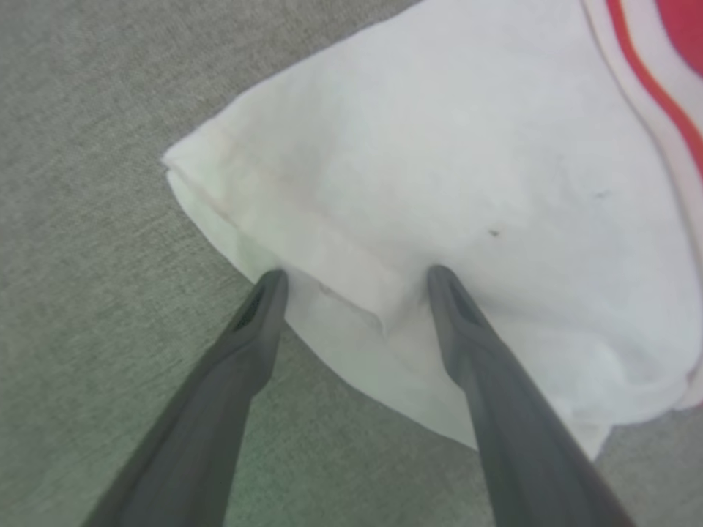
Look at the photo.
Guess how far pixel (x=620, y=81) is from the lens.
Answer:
approx. 0.095 meters
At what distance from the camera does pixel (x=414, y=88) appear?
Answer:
approx. 0.097 meters
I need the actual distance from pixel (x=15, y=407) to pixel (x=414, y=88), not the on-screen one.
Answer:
approx. 0.141 meters
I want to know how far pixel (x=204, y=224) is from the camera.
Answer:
approx. 0.099 meters
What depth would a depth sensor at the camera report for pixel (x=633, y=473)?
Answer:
approx. 0.098 meters
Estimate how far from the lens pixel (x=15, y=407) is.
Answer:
approx. 0.101 meters
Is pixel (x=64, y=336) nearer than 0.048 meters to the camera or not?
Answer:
no
